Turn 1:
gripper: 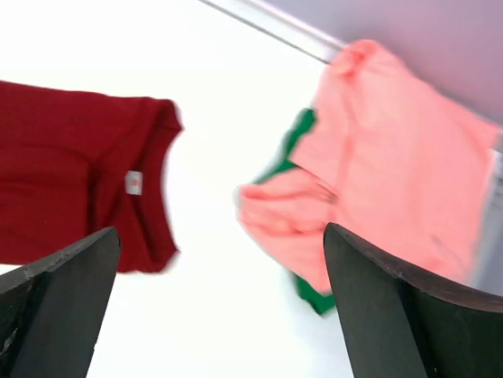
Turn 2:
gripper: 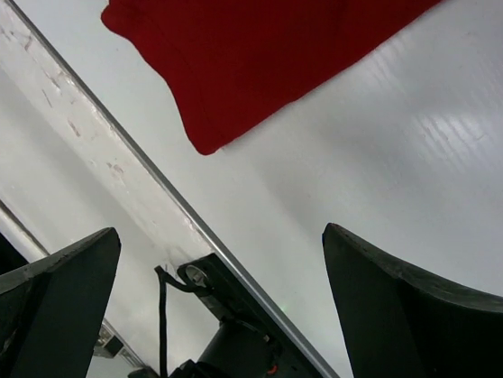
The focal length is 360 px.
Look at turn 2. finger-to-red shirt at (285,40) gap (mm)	98
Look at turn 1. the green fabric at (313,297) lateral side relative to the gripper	right
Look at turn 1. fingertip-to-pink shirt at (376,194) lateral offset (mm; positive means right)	+146
